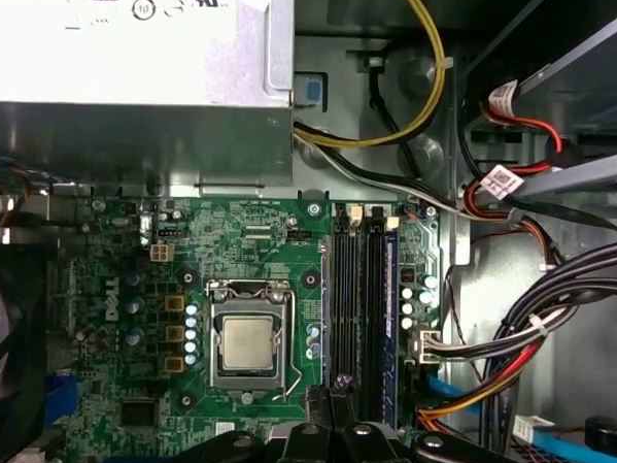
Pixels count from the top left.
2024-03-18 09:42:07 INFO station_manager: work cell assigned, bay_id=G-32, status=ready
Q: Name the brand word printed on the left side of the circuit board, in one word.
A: Dell
Q: Is the dark blue stick at (389, 299) or is the power supply at (131, 61) the farther one from the camera? Answer in a sentence.
A: The dark blue stick is the more distant one.
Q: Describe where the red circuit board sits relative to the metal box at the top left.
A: The circuit board is green, not red, and it sits below the metal box.
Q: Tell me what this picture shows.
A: The inside of an open desktop computer case is seen from above, with a metal power supply, a circuit board with a processor and memory slots, bundles of cables, and a black gripper at the bottom edge.
Q: What's the as-the-crow-flies distance from the green motherboard at (131, 247) to point (413, 46)? Tell me briefly.
A: Close to 0.223 metres.
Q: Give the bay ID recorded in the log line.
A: Bay G-32
